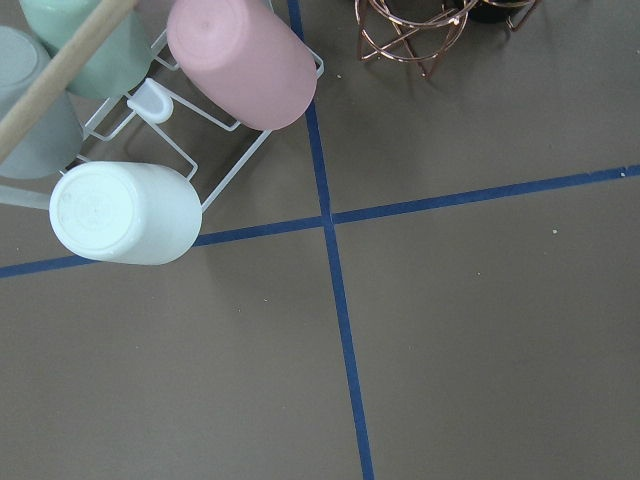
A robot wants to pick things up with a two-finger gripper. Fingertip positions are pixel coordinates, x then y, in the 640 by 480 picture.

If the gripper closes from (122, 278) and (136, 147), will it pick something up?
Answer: Yes

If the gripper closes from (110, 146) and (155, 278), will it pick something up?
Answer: Yes

